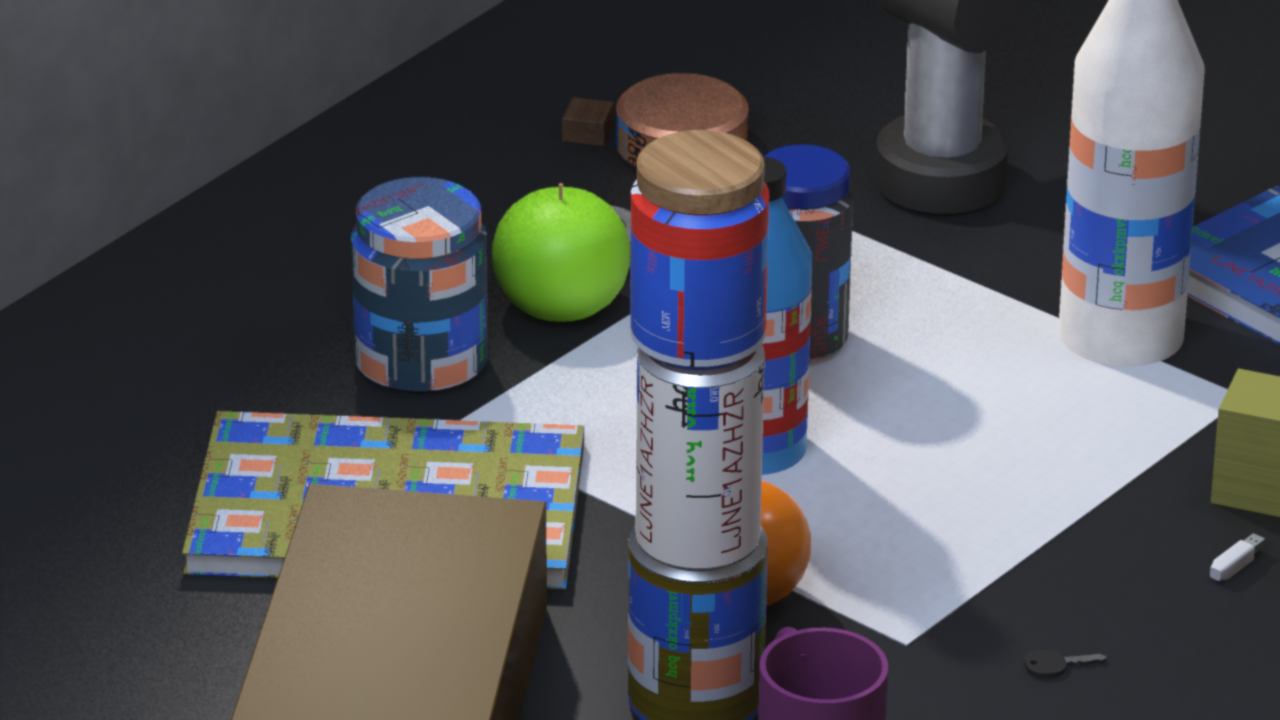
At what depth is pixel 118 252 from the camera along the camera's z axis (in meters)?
3.068

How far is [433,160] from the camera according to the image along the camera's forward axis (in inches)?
124.71

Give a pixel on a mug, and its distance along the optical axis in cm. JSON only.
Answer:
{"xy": [822, 676], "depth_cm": 258.5}

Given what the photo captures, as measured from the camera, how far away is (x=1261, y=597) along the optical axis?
108.63 inches

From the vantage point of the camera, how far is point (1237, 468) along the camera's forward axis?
111.06 inches

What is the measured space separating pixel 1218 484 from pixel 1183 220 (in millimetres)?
180

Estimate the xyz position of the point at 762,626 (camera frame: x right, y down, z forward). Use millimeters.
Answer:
(66, 143, 2630)

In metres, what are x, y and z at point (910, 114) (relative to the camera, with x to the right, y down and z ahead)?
(0.171, -0.155, 3.104)

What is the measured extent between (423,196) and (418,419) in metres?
0.136

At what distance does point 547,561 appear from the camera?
9.046 feet

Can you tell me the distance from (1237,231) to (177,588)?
730 mm

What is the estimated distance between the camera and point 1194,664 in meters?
2.705

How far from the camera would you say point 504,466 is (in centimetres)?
283.8

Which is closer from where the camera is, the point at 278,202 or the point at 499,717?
the point at 499,717

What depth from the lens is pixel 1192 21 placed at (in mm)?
3333

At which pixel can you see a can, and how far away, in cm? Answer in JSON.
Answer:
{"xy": [695, 637], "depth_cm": 260.4}

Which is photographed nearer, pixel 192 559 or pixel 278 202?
pixel 192 559

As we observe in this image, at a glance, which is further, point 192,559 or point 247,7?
point 247,7

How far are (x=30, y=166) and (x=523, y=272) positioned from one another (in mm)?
308
